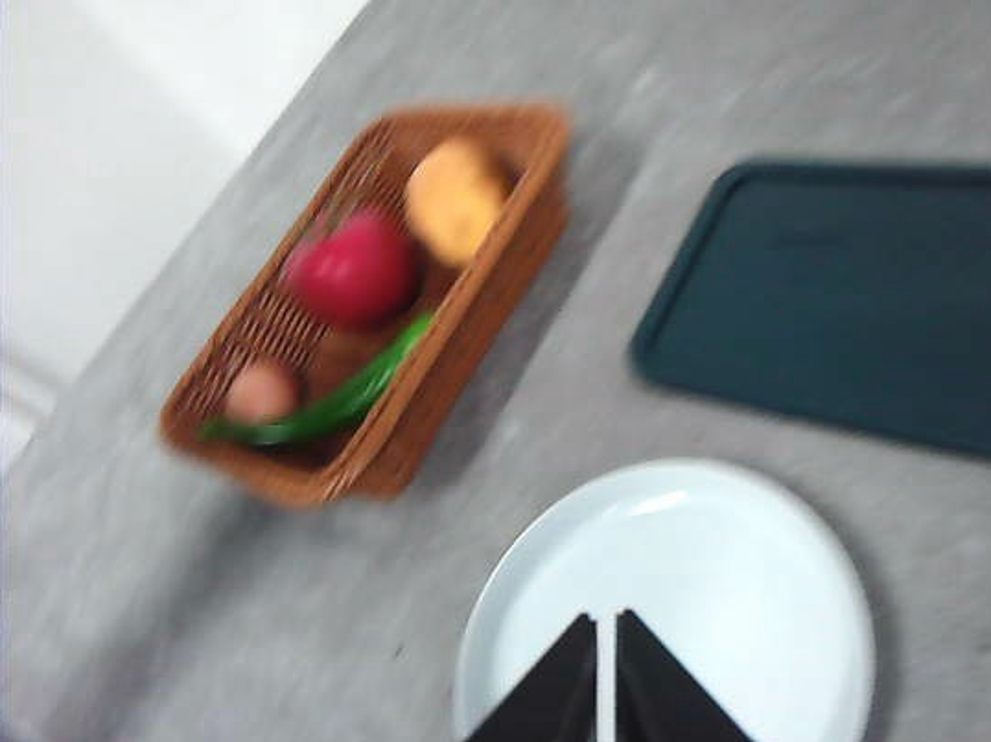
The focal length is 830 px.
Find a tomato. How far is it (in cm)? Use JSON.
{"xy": [352, 277], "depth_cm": 52.9}
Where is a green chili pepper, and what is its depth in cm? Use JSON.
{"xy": [343, 405], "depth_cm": 50.0}
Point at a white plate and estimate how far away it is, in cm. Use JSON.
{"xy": [728, 566], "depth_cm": 37.0}
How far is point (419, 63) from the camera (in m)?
0.77
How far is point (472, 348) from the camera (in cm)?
50.2
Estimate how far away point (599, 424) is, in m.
0.45
